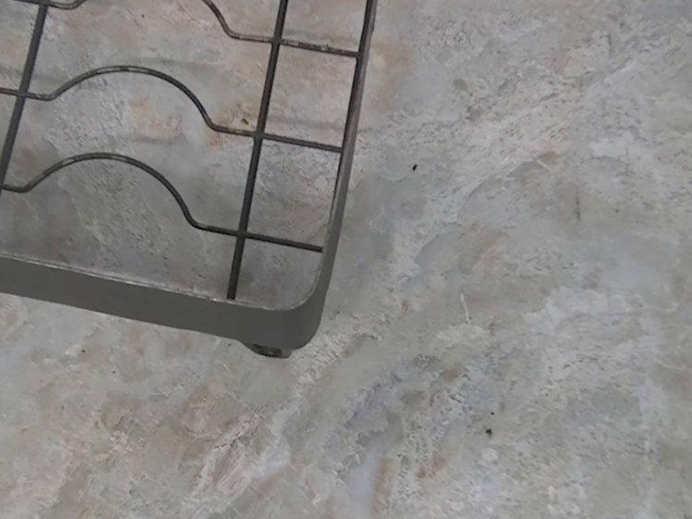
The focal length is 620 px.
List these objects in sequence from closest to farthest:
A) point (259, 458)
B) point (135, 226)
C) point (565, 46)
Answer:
point (259, 458) → point (135, 226) → point (565, 46)

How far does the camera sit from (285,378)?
228 millimetres

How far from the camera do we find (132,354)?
226 mm

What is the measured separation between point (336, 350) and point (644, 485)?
0.124 m

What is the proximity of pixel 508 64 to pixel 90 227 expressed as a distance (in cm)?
18.0

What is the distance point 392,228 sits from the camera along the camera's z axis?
0.248 metres

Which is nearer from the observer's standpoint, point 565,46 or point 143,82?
point 143,82

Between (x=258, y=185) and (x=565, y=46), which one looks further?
(x=565, y=46)

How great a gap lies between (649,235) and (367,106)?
122mm

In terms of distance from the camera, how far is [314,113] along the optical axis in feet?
0.839

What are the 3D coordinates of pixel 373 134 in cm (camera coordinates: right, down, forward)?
(1.0, -4.5, 25.9)

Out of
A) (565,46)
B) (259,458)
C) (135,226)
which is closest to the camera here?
(259,458)

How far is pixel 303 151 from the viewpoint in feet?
0.823

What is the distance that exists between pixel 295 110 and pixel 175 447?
132 mm

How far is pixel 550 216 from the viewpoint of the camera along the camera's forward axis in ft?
0.834

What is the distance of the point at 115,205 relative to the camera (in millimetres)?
241

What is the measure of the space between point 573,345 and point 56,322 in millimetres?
198

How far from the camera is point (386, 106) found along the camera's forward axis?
0.263 m

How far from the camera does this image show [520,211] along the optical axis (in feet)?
0.833

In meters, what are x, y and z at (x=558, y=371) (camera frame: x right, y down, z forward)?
(0.080, 0.041, 0.236)

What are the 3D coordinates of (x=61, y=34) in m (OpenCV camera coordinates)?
(-0.115, -0.083, 0.255)

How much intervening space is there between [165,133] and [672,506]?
234mm

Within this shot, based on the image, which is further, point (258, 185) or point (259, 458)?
point (258, 185)
